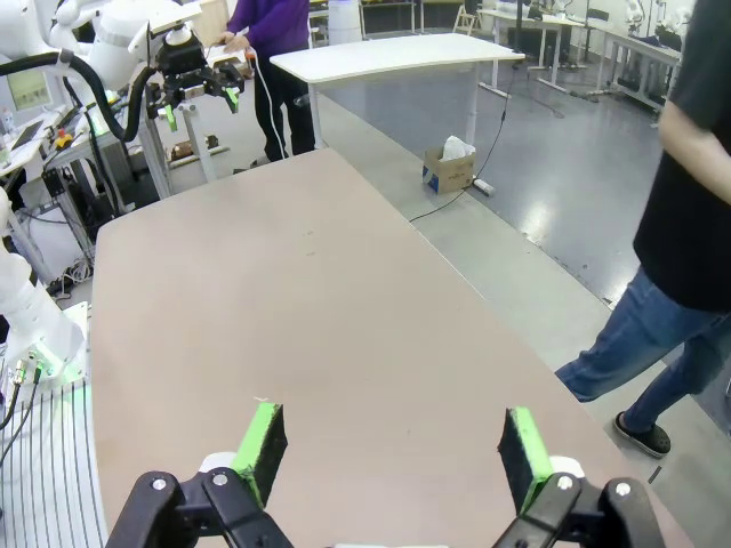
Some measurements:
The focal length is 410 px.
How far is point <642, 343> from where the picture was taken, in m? approximately 0.716 m
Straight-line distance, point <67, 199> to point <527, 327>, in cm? approximately 244.9 cm
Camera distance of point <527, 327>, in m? approximately 1.679 m
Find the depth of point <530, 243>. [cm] approximately 206.2 cm
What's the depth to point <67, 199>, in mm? approximately 1830 mm
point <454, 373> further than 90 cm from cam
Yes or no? no
